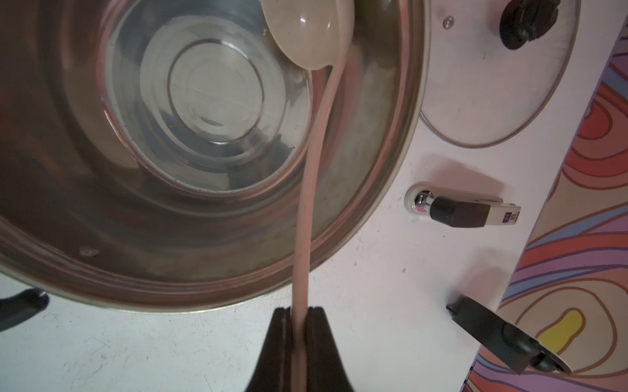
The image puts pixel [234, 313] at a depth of 0.27 meters.
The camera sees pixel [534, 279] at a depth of 0.39 meters.
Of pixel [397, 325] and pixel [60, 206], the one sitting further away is pixel [397, 325].
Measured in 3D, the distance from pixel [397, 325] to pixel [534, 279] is 0.28 meters.
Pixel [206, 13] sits 0.19 meters from the camera.
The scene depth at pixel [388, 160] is 0.14 meters.
